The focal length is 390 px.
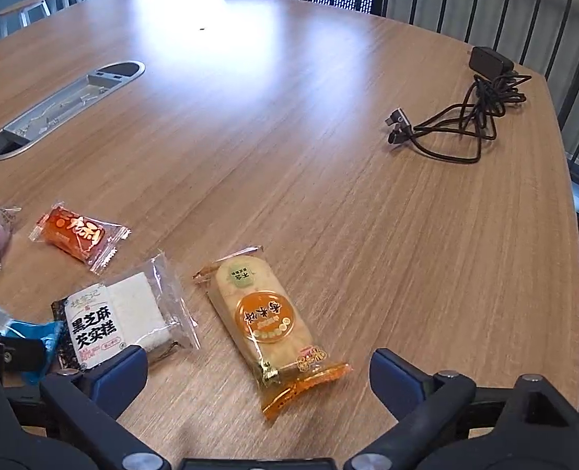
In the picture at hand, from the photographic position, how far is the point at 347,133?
0.384 meters

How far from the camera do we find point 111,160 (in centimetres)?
33.8

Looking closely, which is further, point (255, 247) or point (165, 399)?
point (255, 247)

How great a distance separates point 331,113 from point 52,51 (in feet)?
1.789

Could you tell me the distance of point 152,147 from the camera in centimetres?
35.3

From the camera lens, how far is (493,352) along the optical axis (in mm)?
226

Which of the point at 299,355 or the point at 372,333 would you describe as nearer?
the point at 299,355

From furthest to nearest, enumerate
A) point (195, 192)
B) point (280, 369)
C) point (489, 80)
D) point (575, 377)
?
1. point (489, 80)
2. point (195, 192)
3. point (575, 377)
4. point (280, 369)

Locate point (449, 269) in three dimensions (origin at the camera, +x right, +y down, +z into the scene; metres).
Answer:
(0.119, 0.024, 0.273)

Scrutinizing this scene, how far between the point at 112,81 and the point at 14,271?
0.322m

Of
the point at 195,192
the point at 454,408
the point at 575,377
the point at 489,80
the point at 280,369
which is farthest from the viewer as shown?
the point at 489,80

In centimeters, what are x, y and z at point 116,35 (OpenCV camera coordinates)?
(-30.9, -37.4, 60.2)

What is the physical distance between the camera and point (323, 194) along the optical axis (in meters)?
0.318

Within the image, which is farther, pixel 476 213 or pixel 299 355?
pixel 476 213

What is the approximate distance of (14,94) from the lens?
454 mm

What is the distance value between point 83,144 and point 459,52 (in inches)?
25.03

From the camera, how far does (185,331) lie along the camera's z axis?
205mm

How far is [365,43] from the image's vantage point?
1.916ft

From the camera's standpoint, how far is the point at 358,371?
0.215 meters

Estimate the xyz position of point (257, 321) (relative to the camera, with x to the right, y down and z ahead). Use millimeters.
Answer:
(-17, 47, 206)

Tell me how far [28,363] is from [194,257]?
135mm

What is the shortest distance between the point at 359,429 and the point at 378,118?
0.326 meters

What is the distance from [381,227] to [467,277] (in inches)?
3.05
